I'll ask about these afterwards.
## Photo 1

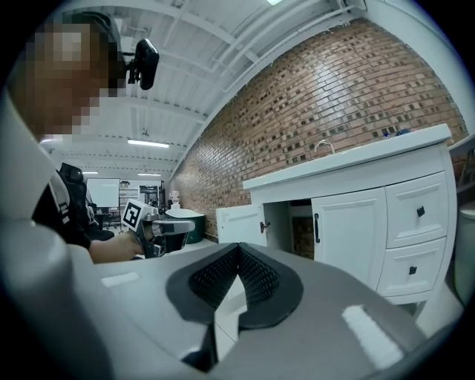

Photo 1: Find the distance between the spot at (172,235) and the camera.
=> 262 millimetres
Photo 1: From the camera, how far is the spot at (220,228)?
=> 441 millimetres
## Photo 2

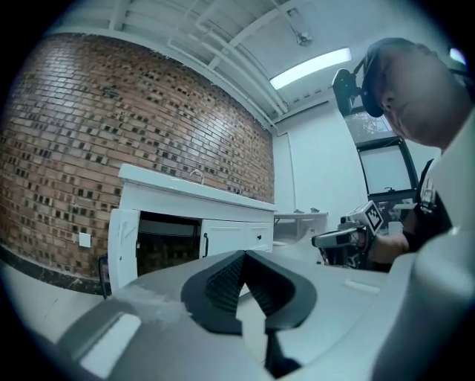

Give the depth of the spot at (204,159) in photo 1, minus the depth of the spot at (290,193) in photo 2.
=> 632 millimetres
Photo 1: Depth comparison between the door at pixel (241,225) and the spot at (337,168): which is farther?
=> the door at pixel (241,225)
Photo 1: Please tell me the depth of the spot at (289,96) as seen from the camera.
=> 892 millimetres
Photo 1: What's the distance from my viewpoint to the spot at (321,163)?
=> 362 millimetres
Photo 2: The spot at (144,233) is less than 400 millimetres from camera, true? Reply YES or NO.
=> NO
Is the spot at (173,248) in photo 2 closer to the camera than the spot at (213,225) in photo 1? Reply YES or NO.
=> YES
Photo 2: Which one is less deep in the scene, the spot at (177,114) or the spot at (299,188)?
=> the spot at (177,114)
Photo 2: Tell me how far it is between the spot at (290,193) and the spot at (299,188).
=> 167 millimetres
